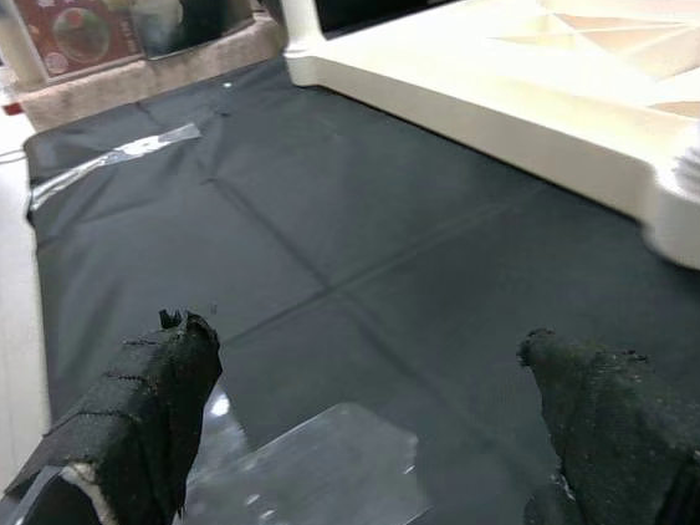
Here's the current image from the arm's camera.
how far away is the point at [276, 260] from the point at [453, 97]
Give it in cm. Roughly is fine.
Around 20 centimeters
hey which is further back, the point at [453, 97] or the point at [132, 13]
The point at [132, 13]
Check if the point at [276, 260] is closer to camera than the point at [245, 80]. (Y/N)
Y
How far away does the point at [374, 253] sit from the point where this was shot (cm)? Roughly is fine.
Around 28 centimeters
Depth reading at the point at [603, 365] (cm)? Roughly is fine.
Around 8 centimeters
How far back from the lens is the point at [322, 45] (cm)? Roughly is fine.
Around 60 centimeters
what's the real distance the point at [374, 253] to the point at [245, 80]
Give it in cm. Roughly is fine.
Around 47 centimeters
